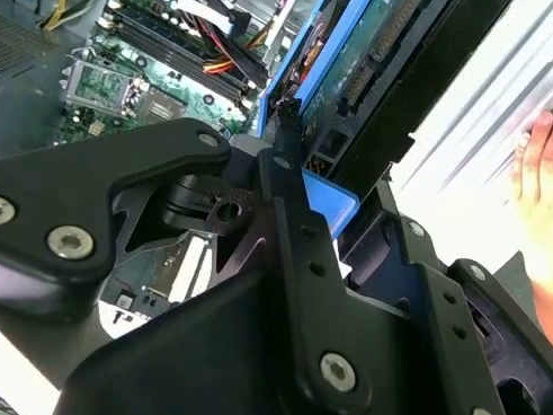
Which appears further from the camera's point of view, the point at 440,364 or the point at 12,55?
the point at 12,55

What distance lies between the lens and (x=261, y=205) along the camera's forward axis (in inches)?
3.97

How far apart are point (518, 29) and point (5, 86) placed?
444 millimetres

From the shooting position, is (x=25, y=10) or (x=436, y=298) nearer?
(x=436, y=298)

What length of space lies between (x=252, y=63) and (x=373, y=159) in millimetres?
261

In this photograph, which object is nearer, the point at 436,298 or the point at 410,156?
the point at 436,298

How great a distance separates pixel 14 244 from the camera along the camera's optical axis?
6.4 cm

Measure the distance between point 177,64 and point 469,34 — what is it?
0.37m

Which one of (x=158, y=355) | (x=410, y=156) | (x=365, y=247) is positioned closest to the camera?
(x=158, y=355)

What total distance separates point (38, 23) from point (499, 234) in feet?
1.79

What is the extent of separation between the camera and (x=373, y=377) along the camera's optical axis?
73mm

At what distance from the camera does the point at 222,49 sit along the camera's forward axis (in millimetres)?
357

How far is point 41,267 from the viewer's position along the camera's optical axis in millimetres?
63

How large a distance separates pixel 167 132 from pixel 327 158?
0.158 feet

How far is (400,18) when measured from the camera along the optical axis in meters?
0.11

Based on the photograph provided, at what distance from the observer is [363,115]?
0.12 metres

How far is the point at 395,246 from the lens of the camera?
0.12 metres

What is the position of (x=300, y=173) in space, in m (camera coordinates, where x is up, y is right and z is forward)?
(0.009, 0.006, 0.113)

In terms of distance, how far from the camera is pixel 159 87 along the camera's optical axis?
0.45m

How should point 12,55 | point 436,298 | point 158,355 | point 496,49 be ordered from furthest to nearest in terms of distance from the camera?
point 496,49 > point 12,55 > point 436,298 > point 158,355

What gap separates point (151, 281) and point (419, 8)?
42.4 centimetres

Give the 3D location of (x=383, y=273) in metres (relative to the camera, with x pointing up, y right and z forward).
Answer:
(-0.017, 0.028, 0.118)

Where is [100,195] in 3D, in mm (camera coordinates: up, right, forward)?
(2, -30, 78)
